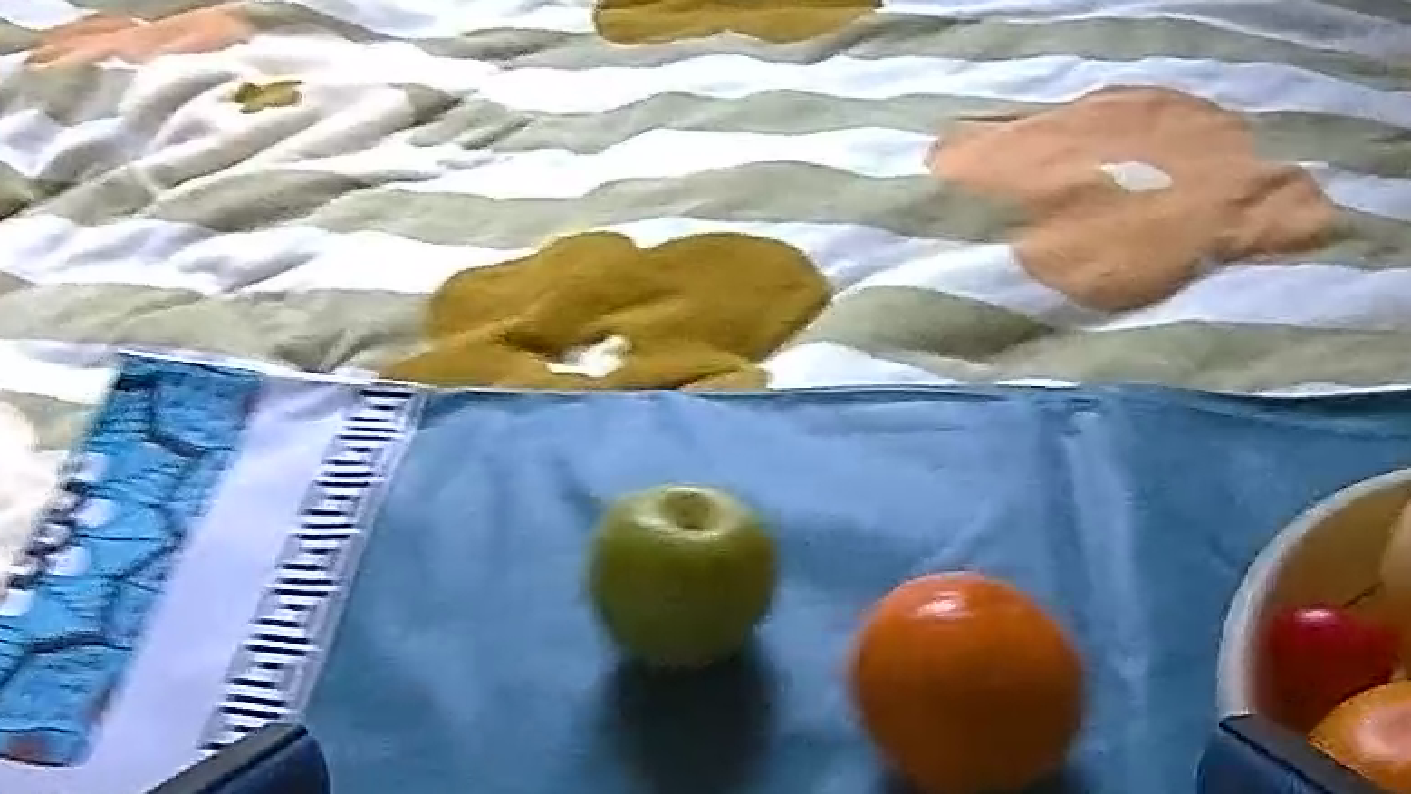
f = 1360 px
Query: Which would a vertical shutter slit moving right-to-left across the frame expose first, the green apple at 678,580 or the small red fruit at 1312,655?
Result: the small red fruit
Query: If this photo were flipped vertically, top to bottom, would the green apple at 678,580 be on the left or right side of the small red fruit at 1312,655?
Result: left
